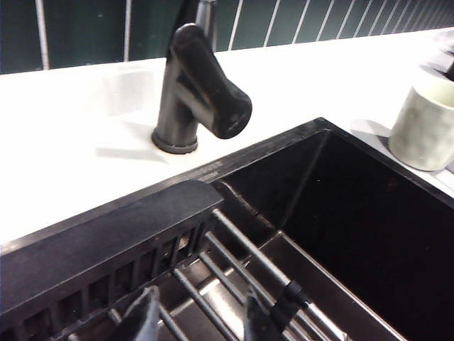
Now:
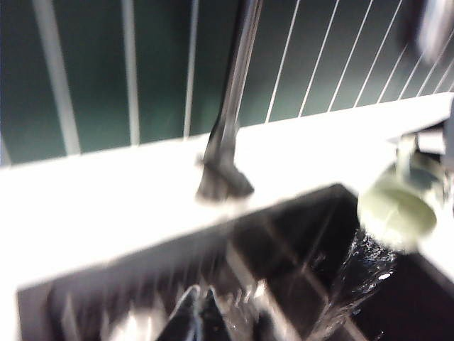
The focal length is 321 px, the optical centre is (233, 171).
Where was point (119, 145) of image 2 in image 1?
[16, 70]
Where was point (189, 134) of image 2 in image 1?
[130, 57]
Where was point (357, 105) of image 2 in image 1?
[319, 39]
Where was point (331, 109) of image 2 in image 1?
[296, 41]
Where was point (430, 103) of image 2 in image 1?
[378, 44]
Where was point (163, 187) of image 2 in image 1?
[100, 140]
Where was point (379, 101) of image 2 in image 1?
[338, 37]
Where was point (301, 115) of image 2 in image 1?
[267, 45]
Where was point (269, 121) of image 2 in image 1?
[232, 49]
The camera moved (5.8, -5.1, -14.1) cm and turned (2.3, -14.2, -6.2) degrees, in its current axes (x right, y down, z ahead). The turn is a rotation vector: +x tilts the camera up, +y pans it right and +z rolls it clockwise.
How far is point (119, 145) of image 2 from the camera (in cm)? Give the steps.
Match in image 1: (16, 70)
Lens distortion: small
Corrected for the turn = (16, 70) rotated by (-2.3, 14.2, 6.2) degrees = (128, 79)
Shift in y = 79 − 145 = -66 px
Pixels from centre = 79 − 171 = -92 px
Depth = (focal length × move down − pixels from centre × move ahead) ÷ shift = (321 × (-5.1) − (-92) × (-14.1)) ÷ (-66) = (-1637.1 − 1297.2) ÷ (-66) = -2934.3 ÷ (-66) = 44.5 cm
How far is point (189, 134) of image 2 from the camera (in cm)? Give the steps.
Match in image 1: (130, 57)
Lens distortion: small
Corrected for the turn = (130, 57) rotated by (-2.3, 14.2, 6.2) degrees = (225, 70)
Shift in y = 70 − 134 = -64 px
Pixels from centre = 70 − 171 = -101 px
Depth = (focal length × move down − pixels from centre × move ahead) ÷ shift = (321 × (-5.1) − (-101) × (-14.1)) ÷ (-64) = (-1637.1 − 1424.1) ÷ (-64) = -3061.2 ÷ (-64) = 47.8 cm
